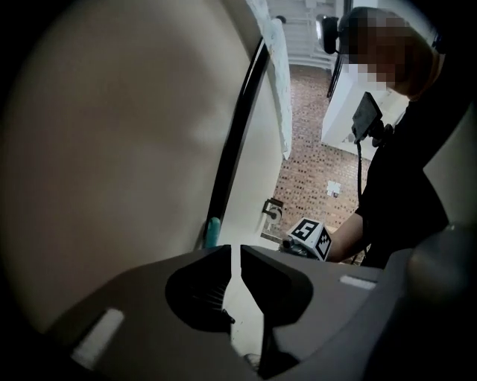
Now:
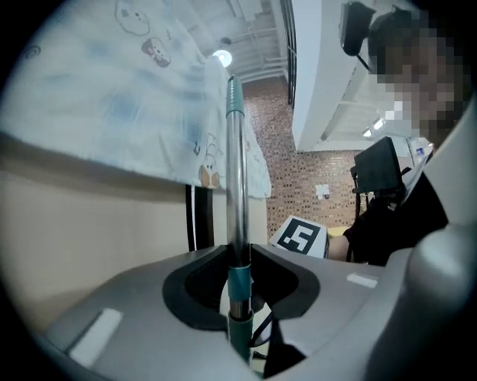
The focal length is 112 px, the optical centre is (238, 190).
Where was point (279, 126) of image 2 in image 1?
[312, 113]
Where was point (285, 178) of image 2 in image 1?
[301, 164]
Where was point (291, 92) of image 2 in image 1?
[332, 86]
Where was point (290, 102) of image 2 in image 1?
[329, 95]
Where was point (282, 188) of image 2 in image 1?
[296, 172]
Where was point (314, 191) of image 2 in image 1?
[325, 185]
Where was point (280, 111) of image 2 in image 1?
[317, 100]
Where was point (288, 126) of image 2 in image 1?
[320, 117]
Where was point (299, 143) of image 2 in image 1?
[325, 135]
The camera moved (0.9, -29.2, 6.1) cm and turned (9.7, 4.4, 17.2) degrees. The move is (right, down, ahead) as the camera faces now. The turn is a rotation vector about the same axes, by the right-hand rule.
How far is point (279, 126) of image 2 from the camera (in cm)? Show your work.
In image 1: (312, 113)
Lens distortion: too large to triangulate
Estimated depth: about 259.8 cm
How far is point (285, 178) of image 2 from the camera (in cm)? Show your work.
In image 1: (301, 164)
Lens distortion: too large to triangulate
Estimated depth: about 243.2 cm
